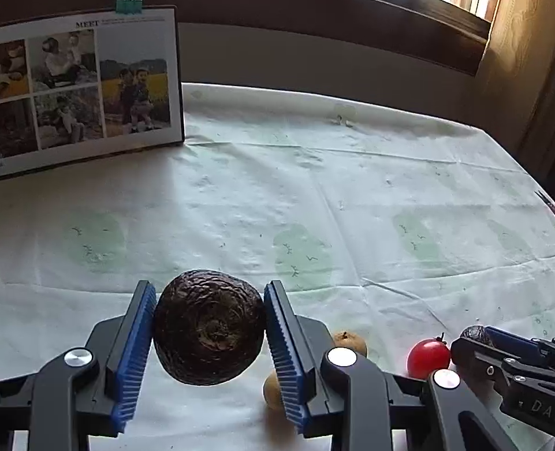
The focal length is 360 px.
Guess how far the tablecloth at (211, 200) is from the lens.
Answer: Roughly 29.5 cm
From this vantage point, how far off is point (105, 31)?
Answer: Roughly 26.1 cm
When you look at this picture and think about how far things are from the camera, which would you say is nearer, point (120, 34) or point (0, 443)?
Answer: Point (0, 443)
